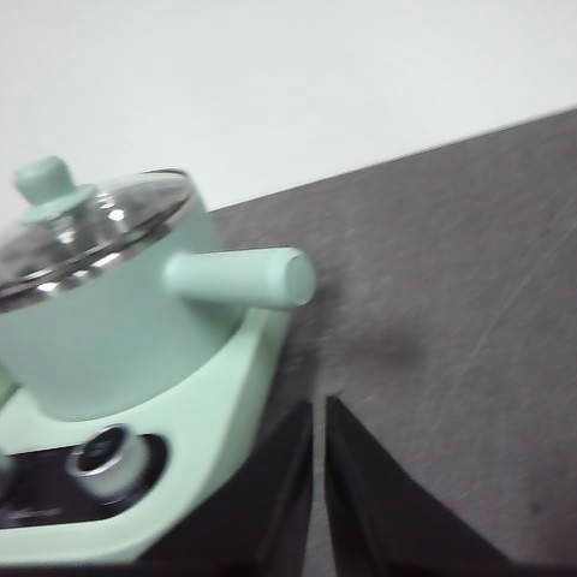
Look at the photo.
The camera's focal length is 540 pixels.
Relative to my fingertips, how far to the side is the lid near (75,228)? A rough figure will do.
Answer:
left 0.14 meters
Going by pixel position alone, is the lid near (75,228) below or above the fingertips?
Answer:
above
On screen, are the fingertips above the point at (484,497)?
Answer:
yes
